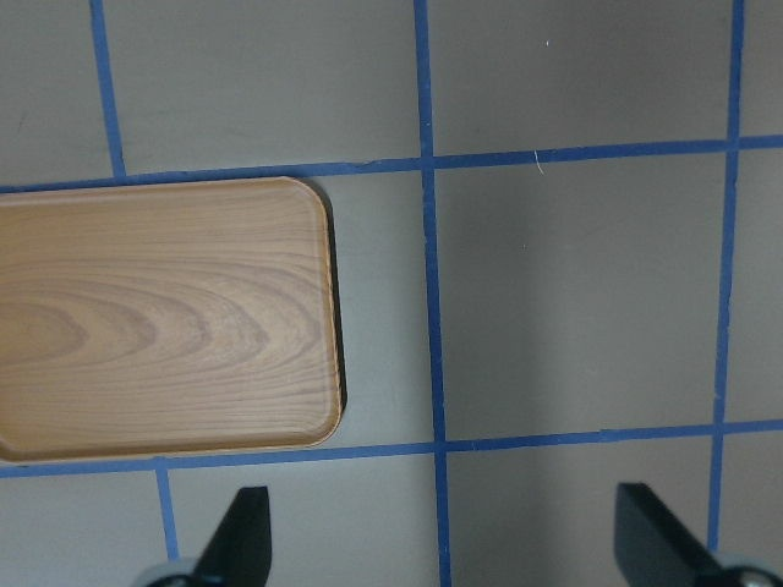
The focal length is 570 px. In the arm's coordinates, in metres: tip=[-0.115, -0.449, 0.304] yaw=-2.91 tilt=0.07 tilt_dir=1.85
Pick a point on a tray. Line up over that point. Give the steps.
Tray: at (169, 324)
Going straight down, the gripper lands at: (408, 301)
Gap right in the picture ~ -0.196 m
Gap up in the picture ~ -0.017 m
Picture right, in the arm's axes = (cos(yaw), sin(yaw)) = (cos(-2.91), sin(-2.91)) = (-0.973, -0.230)
Picture up, in the arm's axes = (-sin(yaw), cos(yaw)) = (0.230, -0.973)
Move = gap right * picture right + gap up * picture up = -0.196 * (-0.973, -0.230) + (-0.017) * (0.230, -0.973) = (0.187, 0.062) m
Goal = tip + move = (-0.115, -0.449) + (0.187, 0.062) = (0.072, -0.387) m
Length of the move = sqrt(0.187**2 + 0.062**2) = 0.197 m
Lined up already (within 0.02 m)? 0.197 >= 0.02, so no
